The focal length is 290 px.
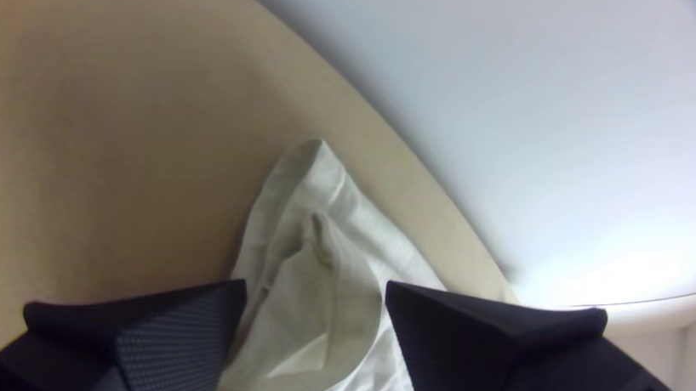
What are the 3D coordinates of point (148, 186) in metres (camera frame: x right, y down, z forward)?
(-0.091, -0.005, 0.112)

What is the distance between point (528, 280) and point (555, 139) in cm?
64.9

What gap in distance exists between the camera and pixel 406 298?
0.088 m

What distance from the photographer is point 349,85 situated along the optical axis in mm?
226

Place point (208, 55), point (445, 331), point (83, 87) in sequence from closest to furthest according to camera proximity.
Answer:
point (445, 331), point (83, 87), point (208, 55)

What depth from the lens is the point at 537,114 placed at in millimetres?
302

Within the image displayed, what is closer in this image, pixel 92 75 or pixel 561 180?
pixel 92 75

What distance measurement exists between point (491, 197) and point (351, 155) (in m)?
0.373

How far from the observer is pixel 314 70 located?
20.0cm

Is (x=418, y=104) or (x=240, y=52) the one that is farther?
(x=418, y=104)

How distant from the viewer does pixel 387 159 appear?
247 millimetres

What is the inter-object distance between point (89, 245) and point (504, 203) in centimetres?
56.8

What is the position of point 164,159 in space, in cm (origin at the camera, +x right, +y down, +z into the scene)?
(-8.6, -1.9, 12.0)

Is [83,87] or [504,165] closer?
[83,87]

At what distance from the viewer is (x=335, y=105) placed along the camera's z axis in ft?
0.689

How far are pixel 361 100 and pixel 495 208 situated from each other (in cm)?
39.8

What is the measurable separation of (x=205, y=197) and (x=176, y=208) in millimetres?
16

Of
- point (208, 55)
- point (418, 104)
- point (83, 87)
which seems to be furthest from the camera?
point (418, 104)

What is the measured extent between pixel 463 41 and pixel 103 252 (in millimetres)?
337

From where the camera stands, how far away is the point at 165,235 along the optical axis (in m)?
0.115

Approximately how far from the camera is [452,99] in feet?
1.091

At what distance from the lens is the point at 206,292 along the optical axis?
7.1 cm

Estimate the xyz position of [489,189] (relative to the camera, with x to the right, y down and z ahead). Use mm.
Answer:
(245, -14, 465)
